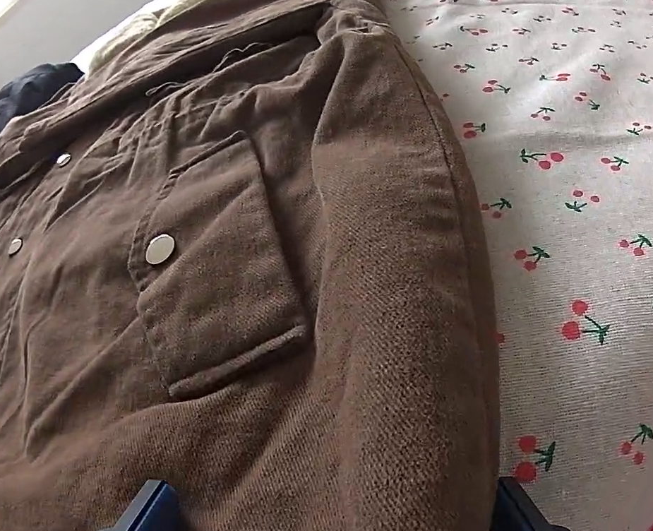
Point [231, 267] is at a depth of 15.3 cm.
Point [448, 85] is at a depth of 21.6 cm.
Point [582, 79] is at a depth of 18.7 cm.
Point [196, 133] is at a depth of 24.7 cm.
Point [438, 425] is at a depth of 8.4 cm.
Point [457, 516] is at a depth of 7.2 cm.
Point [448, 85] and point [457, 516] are 21.0 cm apart.
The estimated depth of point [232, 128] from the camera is 22.9 cm.
